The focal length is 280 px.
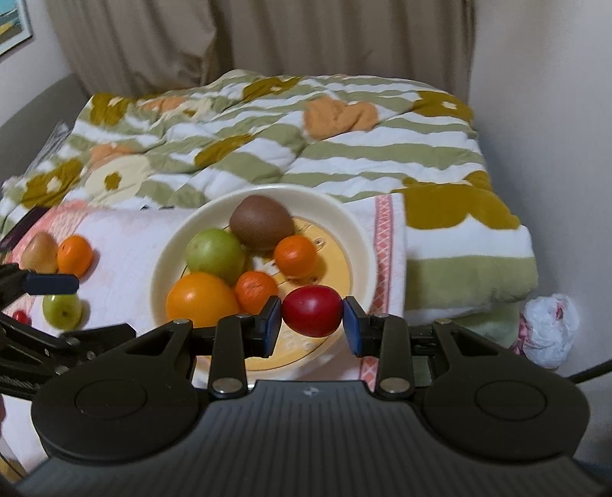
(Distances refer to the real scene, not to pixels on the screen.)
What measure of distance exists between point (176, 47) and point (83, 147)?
0.63m

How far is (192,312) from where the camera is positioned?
0.599 feet

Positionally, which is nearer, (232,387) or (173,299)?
(232,387)

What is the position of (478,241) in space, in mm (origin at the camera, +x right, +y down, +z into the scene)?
(239, 9, 355)

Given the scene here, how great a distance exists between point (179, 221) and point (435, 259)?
34.3 centimetres

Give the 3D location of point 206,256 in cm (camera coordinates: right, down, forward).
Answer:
(-8.4, 1.7, 22.1)

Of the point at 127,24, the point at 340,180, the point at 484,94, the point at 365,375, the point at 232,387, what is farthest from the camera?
the point at 127,24

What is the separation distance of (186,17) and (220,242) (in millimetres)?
1278

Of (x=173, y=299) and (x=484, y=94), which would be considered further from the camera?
(x=484, y=94)

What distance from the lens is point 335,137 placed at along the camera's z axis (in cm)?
74.8

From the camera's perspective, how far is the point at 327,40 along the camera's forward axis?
106.2cm

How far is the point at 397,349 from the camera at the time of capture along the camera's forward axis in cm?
7.5

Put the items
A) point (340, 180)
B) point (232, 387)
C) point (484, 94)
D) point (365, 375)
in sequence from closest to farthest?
1. point (232, 387)
2. point (365, 375)
3. point (340, 180)
4. point (484, 94)

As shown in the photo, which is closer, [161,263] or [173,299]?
[173,299]

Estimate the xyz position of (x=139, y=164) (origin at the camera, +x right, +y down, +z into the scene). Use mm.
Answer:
(-521, -218, 743)

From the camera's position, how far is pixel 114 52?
104.0 centimetres

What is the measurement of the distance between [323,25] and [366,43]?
0.672 ft

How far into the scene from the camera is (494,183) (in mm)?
829

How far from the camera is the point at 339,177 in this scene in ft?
2.03

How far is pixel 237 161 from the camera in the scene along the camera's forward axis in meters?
0.63

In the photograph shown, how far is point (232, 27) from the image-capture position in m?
1.02

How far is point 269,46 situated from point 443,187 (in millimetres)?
1147

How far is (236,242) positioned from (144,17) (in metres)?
1.43
